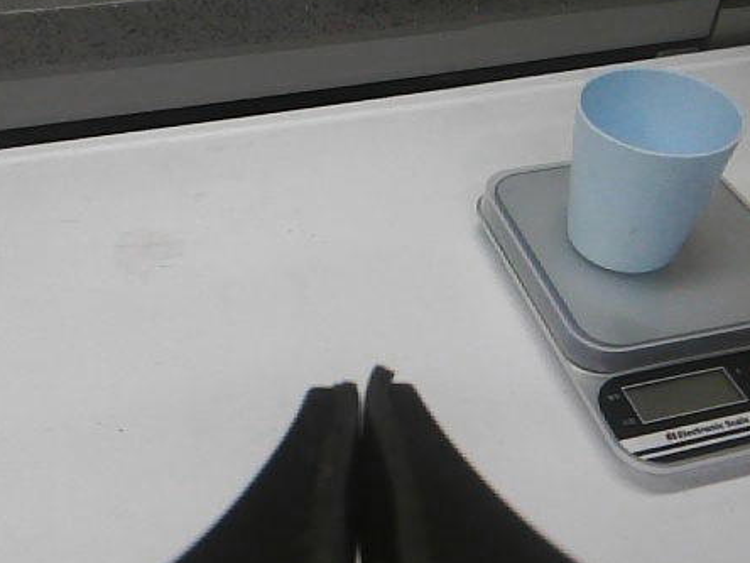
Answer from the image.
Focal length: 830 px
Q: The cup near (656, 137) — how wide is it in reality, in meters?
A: 0.068 m.
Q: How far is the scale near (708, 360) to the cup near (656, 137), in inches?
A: 4.5 in.
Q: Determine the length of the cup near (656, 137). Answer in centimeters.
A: 10.2 cm.
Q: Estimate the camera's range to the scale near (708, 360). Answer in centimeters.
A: 40.6 cm.
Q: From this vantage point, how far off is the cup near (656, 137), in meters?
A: 0.427 m.
